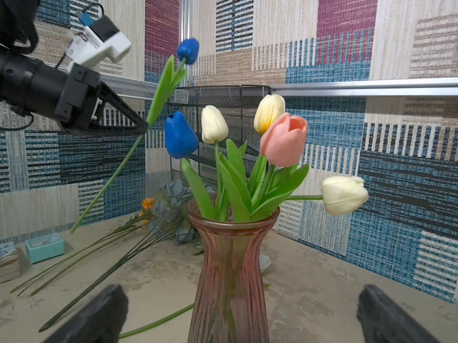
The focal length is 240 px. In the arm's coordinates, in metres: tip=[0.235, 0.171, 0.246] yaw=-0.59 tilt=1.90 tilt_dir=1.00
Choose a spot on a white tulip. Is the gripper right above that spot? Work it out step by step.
White tulip: pixel (345, 194)
Where the gripper would land: below the image
Error right in the image: about 0.099 m
Error up in the image: about 0.135 m
Image right, in the arm's axes = (cos(yaw), sin(yaw)) = (cos(-0.59), sin(-0.59)) = (0.831, -0.556)
Image up, in the arm's axes = (-sin(yaw), cos(yaw)) = (0.556, 0.831)
Move = error right * image right + error up * image up = 0.099 * (0.831, -0.556) + 0.135 * (0.556, 0.831) = (0.157, 0.057) m
Target = tip + move = (0.235, 0.171) + (0.157, 0.057) = (0.392, 0.228) m
Distance to move = sqrt(0.157^2 + 0.057^2) = 0.167 m
Lined up (within 0.02 m)? 0.167 >= 0.02, so no
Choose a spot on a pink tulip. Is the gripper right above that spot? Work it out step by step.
Pink tulip: pixel (283, 140)
Where the gripper would land: below the image
Error right in the image: about 0.029 m
Error up in the image: about 0.093 m
Image right, in the arm's axes = (cos(yaw), sin(yaw)) = (cos(-0.59), sin(-0.59)) = (0.831, -0.556)
Image up, in the arm's axes = (-sin(yaw), cos(yaw)) = (0.556, 0.831)
Move = error right * image right + error up * image up = 0.029 * (0.831, -0.556) + 0.093 * (0.556, 0.831) = (0.076, 0.061) m
Target = tip + move = (0.235, 0.171) + (0.076, 0.061) = (0.311, 0.232) m
Distance to move = sqrt(0.076^2 + 0.061^2) = 0.097 m
Lined up (within 0.02 m)? 0.097 >= 0.02, so no
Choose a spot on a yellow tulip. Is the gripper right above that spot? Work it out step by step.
Yellow tulip: pixel (271, 108)
Where the gripper would land: below the image
Error right in the image: about 0.030 m
Error up in the image: about 0.186 m
Image right, in the arm's axes = (cos(yaw), sin(yaw)) = (cos(-0.59), sin(-0.59)) = (0.831, -0.556)
Image up, in the arm's axes = (-sin(yaw), cos(yaw)) = (0.556, 0.831)
Move = error right * image right + error up * image up = 0.030 * (0.831, -0.556) + 0.186 * (0.556, 0.831) = (0.128, 0.138) m
Target = tip + move = (0.235, 0.171) + (0.128, 0.138) = (0.363, 0.309) m
Distance to move = sqrt(0.128^2 + 0.138^2) = 0.188 m
Lined up (within 0.02 m)? 0.188 >= 0.02, so no
